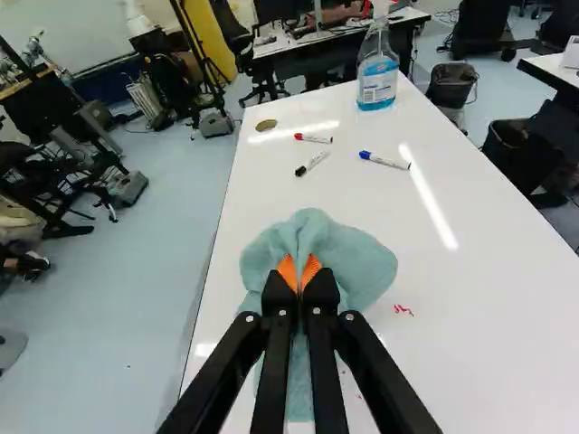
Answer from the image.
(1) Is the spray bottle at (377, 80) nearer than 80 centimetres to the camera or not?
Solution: Yep.
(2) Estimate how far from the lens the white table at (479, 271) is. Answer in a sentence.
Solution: That's 31.3 centimetres.
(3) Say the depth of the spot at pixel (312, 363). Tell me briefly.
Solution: Roughly 9.9 centimetres from the viewpoint.
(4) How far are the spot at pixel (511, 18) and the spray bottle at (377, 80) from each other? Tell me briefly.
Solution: approx 440.1 centimetres
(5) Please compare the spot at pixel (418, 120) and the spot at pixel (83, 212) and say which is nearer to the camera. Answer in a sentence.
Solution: The spot at pixel (418, 120) is nearer.
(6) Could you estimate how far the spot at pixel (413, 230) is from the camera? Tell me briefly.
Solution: Somewhere near 37.8 centimetres.
